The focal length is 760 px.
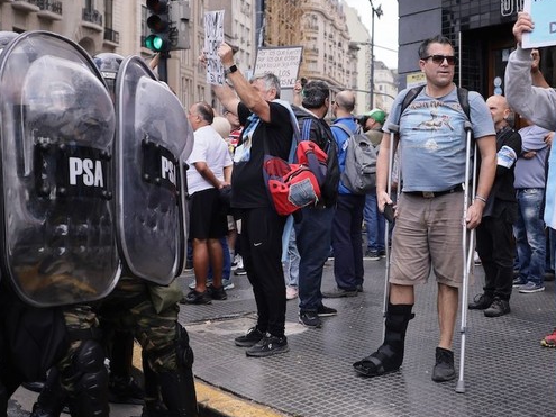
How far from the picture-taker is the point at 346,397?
4359 millimetres

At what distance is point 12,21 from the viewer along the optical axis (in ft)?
106

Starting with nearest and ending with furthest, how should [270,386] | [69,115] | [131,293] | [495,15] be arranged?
[69,115]
[131,293]
[270,386]
[495,15]

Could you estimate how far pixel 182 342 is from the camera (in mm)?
3566

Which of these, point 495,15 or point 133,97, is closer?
point 133,97

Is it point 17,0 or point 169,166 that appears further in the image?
point 17,0

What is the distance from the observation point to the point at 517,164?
737 centimetres

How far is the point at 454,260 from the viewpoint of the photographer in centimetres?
462

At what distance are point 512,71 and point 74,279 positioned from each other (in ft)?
7.56

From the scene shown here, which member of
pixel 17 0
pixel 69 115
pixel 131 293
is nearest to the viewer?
pixel 69 115

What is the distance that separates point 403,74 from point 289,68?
206 centimetres

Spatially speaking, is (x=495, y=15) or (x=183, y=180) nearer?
(x=183, y=180)

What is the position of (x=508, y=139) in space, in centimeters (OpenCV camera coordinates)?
(213, -63, 690)

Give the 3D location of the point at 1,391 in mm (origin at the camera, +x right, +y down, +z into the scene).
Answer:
(-956, 633, 2676)

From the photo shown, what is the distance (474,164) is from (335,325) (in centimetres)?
209

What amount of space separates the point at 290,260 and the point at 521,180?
2452 millimetres

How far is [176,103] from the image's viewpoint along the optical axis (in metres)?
3.53

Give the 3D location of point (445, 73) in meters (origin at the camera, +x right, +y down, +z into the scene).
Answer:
(1.04, -0.84, 4.65)

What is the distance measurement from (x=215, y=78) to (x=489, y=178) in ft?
12.5

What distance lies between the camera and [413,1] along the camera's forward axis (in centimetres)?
1087

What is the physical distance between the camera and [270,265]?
17.1 ft

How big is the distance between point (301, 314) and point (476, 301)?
5.51 feet

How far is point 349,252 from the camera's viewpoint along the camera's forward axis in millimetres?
7683
